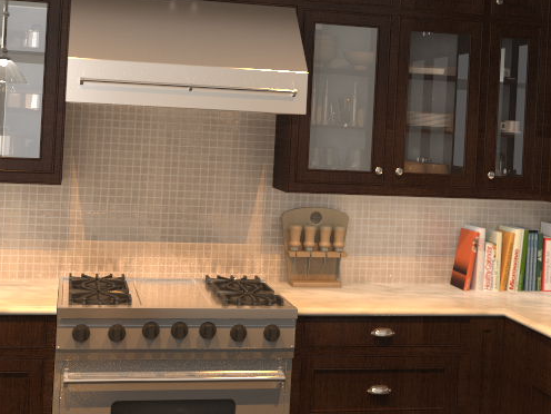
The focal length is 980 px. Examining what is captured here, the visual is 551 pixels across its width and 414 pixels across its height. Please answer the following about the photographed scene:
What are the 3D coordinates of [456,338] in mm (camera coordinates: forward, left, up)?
(4089, -746, -539)

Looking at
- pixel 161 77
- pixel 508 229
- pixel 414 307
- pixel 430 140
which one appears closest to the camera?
pixel 161 77

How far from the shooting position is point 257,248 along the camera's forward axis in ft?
14.8

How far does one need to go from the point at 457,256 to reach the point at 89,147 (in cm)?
178

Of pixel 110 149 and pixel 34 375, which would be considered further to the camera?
pixel 110 149

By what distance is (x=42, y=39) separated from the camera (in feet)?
12.9

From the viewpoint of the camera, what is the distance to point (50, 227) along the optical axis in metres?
4.31

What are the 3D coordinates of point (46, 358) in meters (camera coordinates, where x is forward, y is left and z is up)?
(3.76, 0.85, -0.56)

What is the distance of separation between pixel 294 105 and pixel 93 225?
1.10 meters

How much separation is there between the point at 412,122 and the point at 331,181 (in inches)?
17.7

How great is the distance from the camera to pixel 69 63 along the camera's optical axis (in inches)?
145

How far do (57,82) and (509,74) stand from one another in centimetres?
198

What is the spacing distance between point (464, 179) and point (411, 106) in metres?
0.41

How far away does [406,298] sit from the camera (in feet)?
13.9

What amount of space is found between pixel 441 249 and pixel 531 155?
633mm

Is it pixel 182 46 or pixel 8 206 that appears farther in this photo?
pixel 8 206

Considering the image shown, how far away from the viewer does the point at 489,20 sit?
431 cm

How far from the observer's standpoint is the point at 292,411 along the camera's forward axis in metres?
3.97

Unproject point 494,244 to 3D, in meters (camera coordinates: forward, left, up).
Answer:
(4.54, -1.02, -0.17)

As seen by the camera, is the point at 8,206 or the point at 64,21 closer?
the point at 64,21

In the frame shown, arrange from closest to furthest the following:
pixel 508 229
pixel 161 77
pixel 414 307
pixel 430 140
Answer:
pixel 161 77 → pixel 414 307 → pixel 430 140 → pixel 508 229

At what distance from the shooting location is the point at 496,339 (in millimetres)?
4117

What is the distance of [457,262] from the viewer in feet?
15.2
